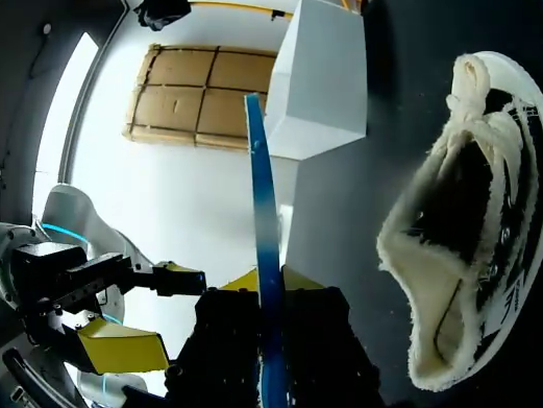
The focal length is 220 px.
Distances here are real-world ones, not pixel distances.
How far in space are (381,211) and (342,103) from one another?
18.2 centimetres

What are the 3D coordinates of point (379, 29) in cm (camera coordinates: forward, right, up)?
(26.4, 19.5, 30.6)

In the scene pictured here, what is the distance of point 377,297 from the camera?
251 mm

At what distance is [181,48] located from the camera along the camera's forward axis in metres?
1.309

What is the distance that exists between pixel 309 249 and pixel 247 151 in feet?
3.603

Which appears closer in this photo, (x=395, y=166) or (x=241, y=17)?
(x=395, y=166)

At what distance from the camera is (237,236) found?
156.3cm

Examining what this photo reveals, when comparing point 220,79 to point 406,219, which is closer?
point 406,219

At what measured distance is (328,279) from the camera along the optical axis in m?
0.406

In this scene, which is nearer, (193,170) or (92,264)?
(92,264)

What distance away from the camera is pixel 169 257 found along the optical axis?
1501 mm

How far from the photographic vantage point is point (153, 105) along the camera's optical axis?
131.5 cm

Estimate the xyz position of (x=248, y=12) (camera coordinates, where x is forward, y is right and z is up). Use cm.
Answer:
(142.7, -21.6, 173.1)

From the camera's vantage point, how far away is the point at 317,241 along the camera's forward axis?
0.495 metres

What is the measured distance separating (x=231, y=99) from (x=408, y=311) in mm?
1508

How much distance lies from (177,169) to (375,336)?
1549mm

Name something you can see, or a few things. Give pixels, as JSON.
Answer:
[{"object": "insole", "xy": [261, 202]}, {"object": "shoe", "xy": [461, 244]}]

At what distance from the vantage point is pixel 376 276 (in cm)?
26.5
